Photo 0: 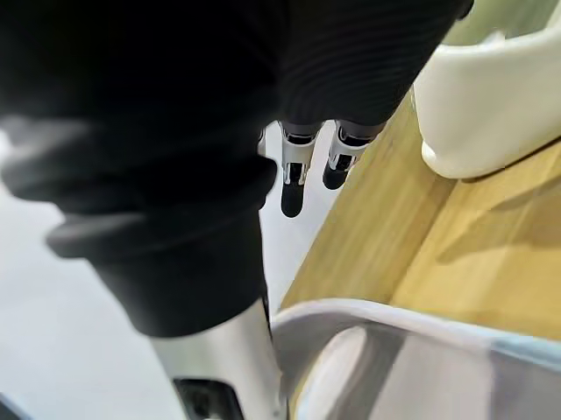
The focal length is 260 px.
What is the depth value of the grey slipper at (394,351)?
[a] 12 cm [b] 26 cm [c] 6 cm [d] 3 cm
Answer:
a
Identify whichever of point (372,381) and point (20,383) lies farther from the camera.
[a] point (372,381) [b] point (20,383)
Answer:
b
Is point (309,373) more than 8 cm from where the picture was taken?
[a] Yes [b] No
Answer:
a
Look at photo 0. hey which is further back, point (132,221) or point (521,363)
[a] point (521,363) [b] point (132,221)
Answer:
a
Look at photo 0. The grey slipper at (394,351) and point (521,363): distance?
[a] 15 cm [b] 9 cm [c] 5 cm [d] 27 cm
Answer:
c
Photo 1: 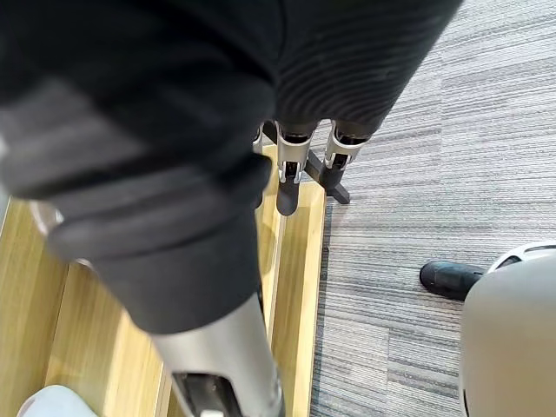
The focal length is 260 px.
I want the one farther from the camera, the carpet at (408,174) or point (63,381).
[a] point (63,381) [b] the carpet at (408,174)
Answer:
b
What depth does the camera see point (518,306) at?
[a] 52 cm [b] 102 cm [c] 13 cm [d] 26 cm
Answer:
c
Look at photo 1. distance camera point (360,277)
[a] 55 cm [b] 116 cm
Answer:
a
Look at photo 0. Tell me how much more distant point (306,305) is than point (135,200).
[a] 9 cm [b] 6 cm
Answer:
a
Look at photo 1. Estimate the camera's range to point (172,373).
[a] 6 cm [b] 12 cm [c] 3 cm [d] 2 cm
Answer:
a
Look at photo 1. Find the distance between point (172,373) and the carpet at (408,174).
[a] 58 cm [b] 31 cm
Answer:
a
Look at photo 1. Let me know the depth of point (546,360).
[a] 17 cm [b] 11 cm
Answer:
b
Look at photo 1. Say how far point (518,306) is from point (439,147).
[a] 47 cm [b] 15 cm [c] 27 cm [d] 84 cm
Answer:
a
